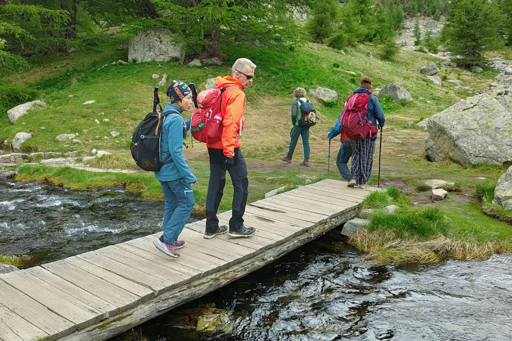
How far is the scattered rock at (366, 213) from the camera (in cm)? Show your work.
Edges: (356, 216), (375, 210)
True size: about 38.9 cm
Size in pixels = sqrt((375 - 356)^2 + (216 - 210)^2) = 20 px
Focal length: about 440 px
Distance from the camera = focal length * true size / size in pixels = 440 * 38.9 / 20 = 855.8 cm
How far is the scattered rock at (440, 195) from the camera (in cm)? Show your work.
Edges: (431, 193), (447, 193)
True size: about 35.3 cm
Size in pixels = 447 - 431 = 16 px
Distance from the camera = focal length * true size / size in pixels = 440 * 35.3 / 16 = 970.7 cm
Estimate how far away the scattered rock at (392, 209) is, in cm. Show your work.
Edges: (382, 209), (399, 207)
True size: about 31.6 cm
Size in pixels = sqrt((399 - 382)^2 + (209 - 207)^2) = 17 px
Distance from the camera = focal length * true size / size in pixels = 440 * 31.6 / 17 = 817.9 cm
